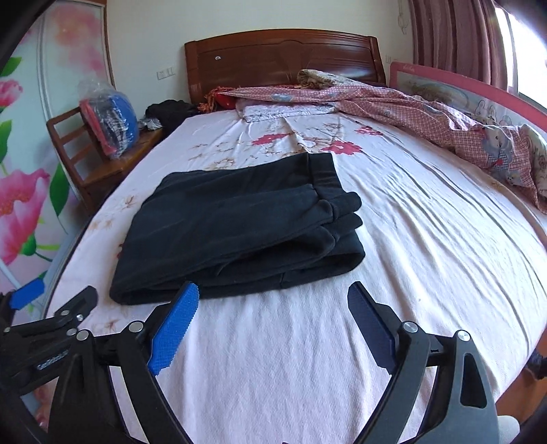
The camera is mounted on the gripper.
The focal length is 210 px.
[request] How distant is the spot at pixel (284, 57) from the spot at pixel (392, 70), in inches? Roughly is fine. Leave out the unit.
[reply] 40
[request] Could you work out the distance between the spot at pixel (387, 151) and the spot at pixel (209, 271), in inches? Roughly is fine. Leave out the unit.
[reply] 21
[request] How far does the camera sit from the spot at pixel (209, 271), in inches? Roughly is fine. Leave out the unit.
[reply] 8
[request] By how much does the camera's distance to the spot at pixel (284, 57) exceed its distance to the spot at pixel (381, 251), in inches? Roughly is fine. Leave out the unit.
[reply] 44
